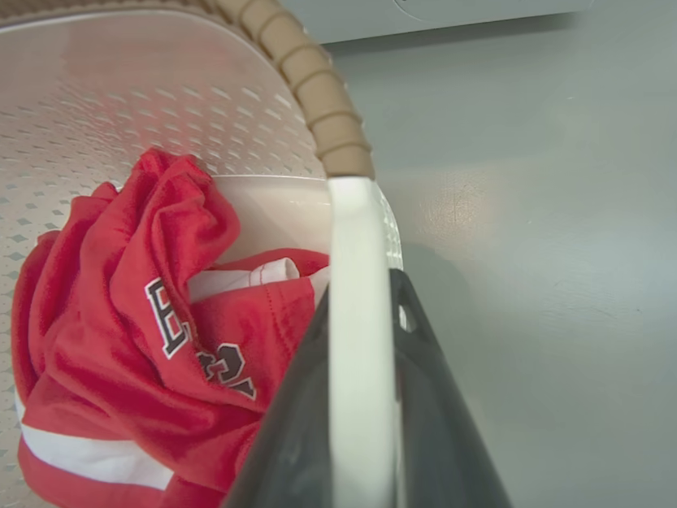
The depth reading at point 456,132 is 28.2cm.
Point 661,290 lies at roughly 26.6cm from the camera.
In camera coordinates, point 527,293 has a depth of 26.5cm.
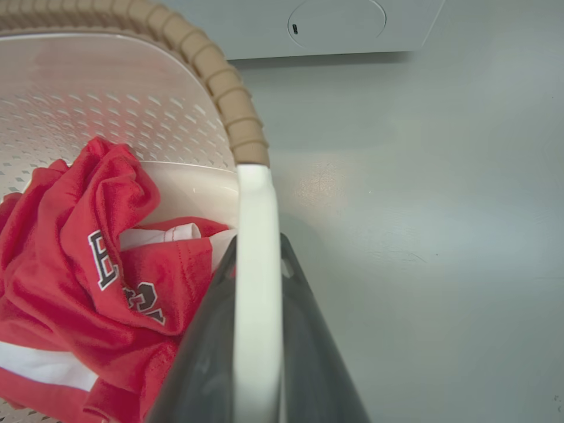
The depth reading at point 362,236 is 35.5cm.
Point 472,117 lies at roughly 35.4cm from the camera.
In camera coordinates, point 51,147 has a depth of 21.1cm.
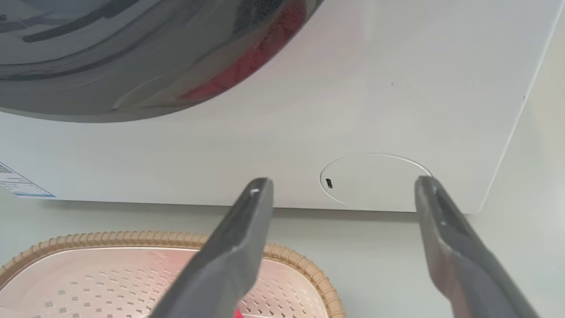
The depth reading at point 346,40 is 23.2cm.
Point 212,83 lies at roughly 24.0cm from the camera.
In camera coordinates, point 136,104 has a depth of 26.8cm.
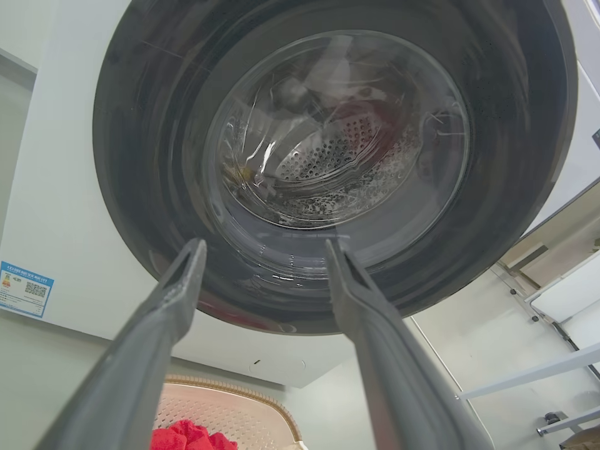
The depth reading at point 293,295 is 43.4cm.
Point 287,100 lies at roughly 32.3cm from the camera.
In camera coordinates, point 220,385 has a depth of 43.8cm.
